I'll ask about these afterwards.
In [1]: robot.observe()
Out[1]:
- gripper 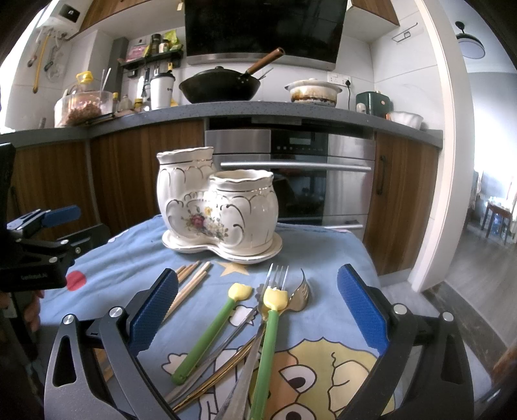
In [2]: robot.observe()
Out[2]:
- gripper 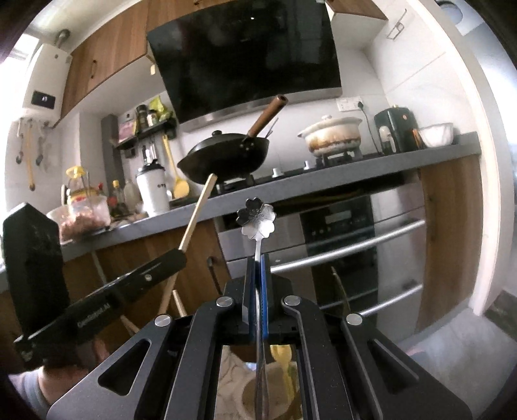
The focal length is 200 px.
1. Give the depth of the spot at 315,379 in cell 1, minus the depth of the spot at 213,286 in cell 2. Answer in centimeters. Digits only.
-38.6
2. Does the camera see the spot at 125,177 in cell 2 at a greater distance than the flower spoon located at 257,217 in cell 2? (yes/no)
Yes
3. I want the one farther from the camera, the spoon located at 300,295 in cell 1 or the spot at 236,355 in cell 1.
spoon located at 300,295 in cell 1
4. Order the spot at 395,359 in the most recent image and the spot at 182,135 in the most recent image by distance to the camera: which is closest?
spot at 395,359 in the most recent image
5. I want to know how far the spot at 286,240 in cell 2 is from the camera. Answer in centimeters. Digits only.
47.1
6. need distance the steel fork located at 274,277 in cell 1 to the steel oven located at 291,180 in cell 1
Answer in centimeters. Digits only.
44.9
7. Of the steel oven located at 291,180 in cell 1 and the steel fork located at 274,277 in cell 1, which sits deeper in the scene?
steel oven
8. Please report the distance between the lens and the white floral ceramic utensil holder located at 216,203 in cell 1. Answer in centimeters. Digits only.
22.9
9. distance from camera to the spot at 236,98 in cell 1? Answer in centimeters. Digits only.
72.8
